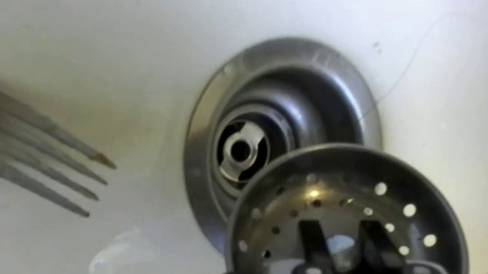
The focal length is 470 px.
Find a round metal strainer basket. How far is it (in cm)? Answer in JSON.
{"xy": [335, 184], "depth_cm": 18.7}
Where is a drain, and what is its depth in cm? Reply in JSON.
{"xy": [287, 100], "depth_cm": 22.7}
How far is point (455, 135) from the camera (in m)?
0.27
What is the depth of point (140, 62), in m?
0.18
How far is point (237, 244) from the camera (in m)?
0.18
